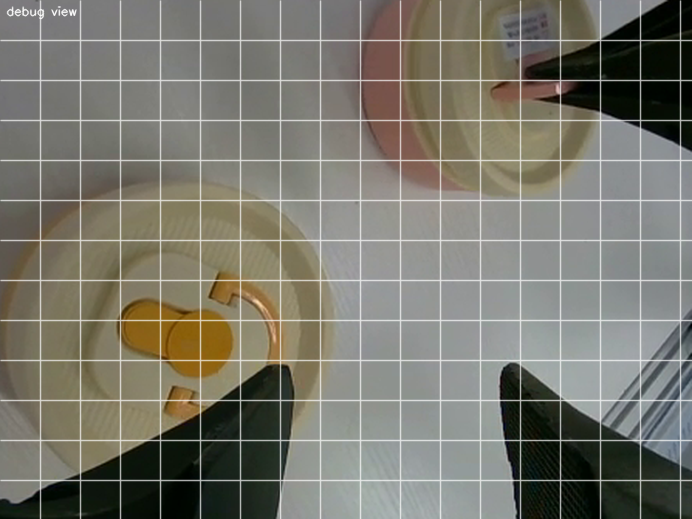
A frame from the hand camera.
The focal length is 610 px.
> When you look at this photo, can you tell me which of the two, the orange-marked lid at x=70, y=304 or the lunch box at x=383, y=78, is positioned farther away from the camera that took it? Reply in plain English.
Comparing how far the orange-marked lid at x=70, y=304 and the lunch box at x=383, y=78 are from the camera, the farther is the lunch box.
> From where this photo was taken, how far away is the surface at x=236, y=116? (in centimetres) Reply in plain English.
The estimated depth of the surface at x=236, y=116 from the camera is 29.0 cm.
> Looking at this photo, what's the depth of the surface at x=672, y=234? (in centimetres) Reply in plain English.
Relative to the camera, the surface at x=672, y=234 sits at a depth of 54.5 cm.
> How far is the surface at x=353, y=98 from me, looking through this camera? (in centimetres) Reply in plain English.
The depth of the surface at x=353, y=98 is 32.8 cm.
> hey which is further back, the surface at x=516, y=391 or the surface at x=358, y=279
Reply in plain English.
From the camera's viewpoint, the farther of the surface at x=516, y=391 and the surface at x=358, y=279 is the surface at x=358, y=279.
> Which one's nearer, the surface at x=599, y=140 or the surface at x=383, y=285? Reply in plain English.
Between the surface at x=599, y=140 and the surface at x=383, y=285, the one closer to the camera is the surface at x=383, y=285.
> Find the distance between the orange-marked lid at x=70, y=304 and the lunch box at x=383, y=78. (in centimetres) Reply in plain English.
A string stretched from the orange-marked lid at x=70, y=304 to the lunch box at x=383, y=78 would measure 18.9 cm.
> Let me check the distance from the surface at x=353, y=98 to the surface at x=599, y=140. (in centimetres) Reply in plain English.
The Euclidean distance from the surface at x=353, y=98 to the surface at x=599, y=140 measures 23.6 cm.
